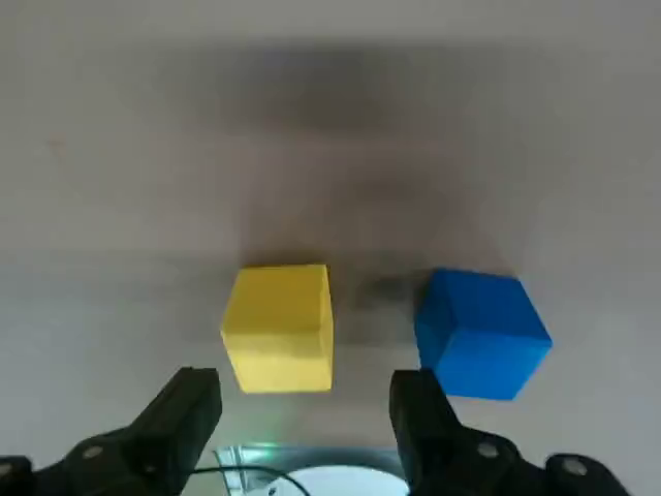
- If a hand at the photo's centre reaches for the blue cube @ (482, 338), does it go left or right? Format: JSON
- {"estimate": "right"}
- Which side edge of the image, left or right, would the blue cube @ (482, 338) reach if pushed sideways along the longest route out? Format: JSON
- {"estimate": "left"}
